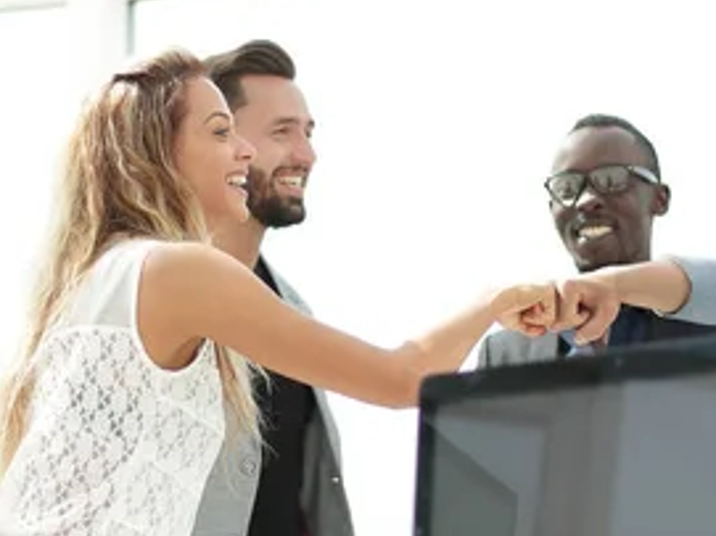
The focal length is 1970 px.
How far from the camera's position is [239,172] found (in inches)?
118

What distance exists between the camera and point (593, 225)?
363 centimetres

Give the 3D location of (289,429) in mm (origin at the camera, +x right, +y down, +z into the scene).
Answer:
(-105, 248, 3049)

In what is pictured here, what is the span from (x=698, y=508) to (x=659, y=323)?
175 centimetres

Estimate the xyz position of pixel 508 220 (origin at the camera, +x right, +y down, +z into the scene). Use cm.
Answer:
(36, -11, 469)

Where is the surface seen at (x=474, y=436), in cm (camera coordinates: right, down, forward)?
(10, 15, 177)

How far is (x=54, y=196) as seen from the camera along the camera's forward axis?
255 centimetres

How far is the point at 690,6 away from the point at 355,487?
1.42m

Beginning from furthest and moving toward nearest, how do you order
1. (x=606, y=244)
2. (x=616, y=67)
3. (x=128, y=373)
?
(x=616, y=67), (x=606, y=244), (x=128, y=373)

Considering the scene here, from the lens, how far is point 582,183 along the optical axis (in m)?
3.69

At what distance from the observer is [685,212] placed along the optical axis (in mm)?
4495

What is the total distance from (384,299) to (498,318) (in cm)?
204

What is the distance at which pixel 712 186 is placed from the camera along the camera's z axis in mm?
4483

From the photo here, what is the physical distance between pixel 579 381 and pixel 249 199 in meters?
1.79

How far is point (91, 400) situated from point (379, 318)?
102 inches

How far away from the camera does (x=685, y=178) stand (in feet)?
14.8

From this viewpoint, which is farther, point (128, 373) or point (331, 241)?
point (331, 241)

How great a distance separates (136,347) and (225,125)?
47 centimetres

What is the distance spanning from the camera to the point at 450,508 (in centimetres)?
178

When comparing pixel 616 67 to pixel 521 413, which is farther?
pixel 616 67

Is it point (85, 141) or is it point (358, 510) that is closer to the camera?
point (85, 141)

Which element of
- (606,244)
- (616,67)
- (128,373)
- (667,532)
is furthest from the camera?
(616,67)

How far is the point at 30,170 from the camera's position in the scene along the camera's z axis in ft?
17.4
